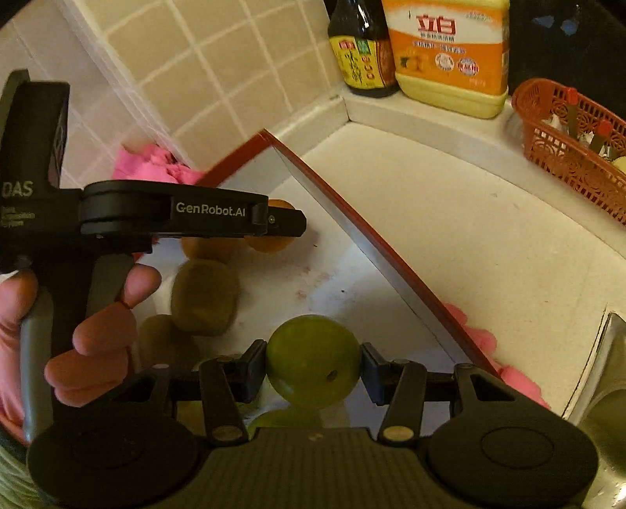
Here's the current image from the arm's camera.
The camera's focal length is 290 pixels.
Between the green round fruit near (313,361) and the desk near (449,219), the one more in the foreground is the green round fruit.
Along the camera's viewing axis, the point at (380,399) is 10 centimetres out.
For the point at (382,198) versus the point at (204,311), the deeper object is the point at (382,198).
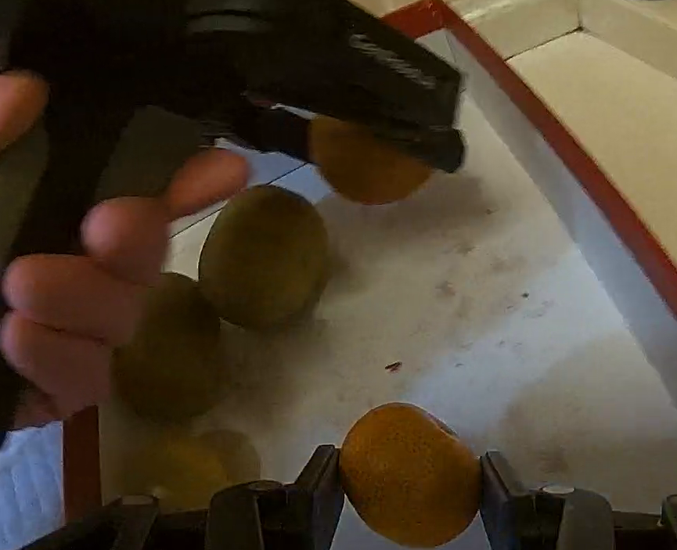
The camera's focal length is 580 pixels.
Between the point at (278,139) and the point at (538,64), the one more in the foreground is the point at (278,139).
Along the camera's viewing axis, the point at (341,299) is 27 centimetres out.
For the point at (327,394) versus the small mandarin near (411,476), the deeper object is the point at (327,394).
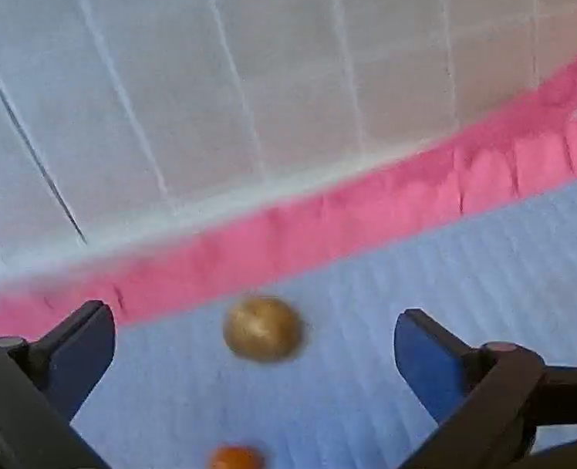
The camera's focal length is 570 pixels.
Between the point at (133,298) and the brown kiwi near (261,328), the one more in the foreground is the brown kiwi near (261,328).
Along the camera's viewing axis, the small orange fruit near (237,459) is 29 centimetres out.
